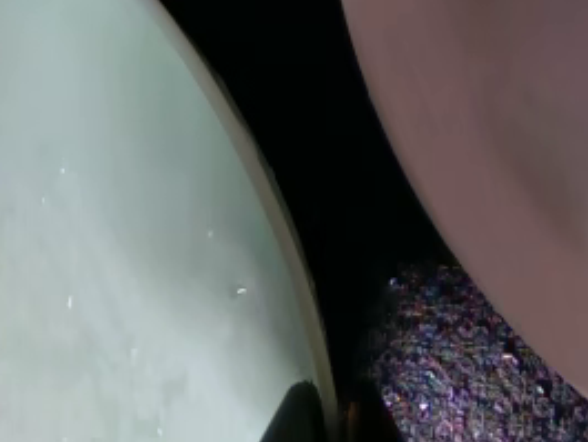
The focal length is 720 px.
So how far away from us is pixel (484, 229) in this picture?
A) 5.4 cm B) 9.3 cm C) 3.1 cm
B) 9.3 cm
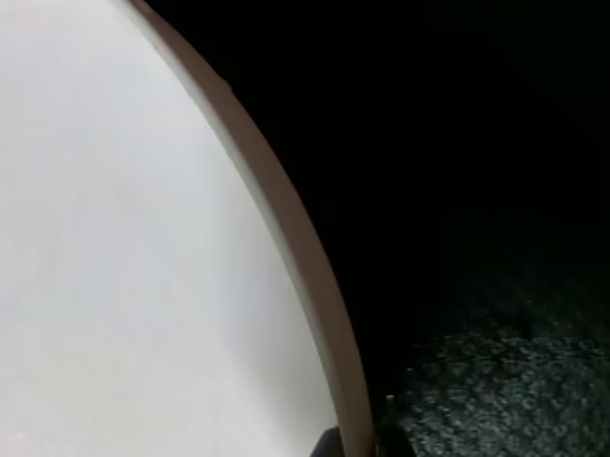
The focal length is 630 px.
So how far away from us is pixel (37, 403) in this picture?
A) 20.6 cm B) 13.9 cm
B) 13.9 cm
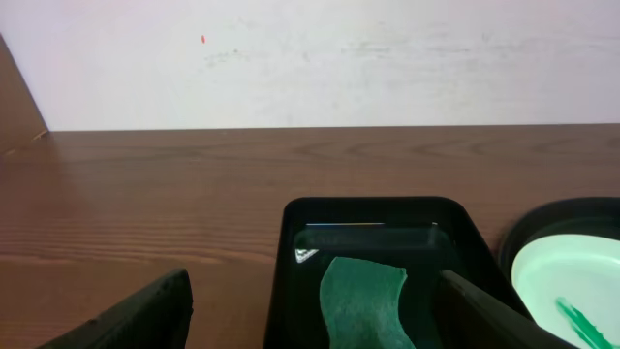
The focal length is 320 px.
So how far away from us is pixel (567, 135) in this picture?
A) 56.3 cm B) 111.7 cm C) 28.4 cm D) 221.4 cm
A) 56.3 cm
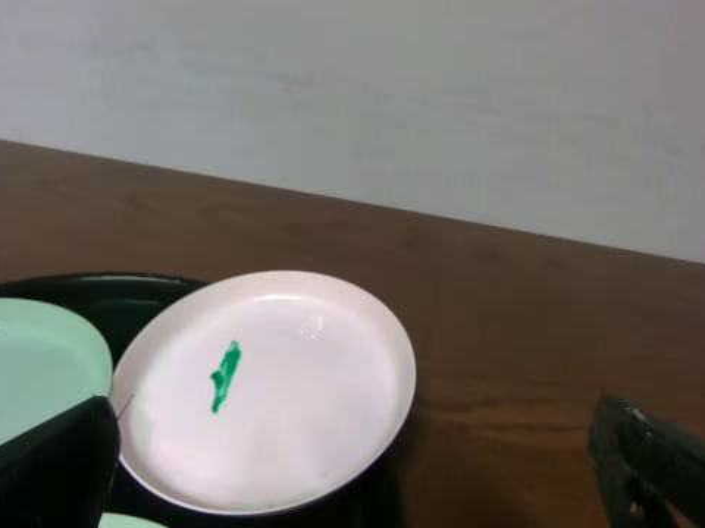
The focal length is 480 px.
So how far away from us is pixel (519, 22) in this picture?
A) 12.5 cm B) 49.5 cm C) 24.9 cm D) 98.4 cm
B) 49.5 cm
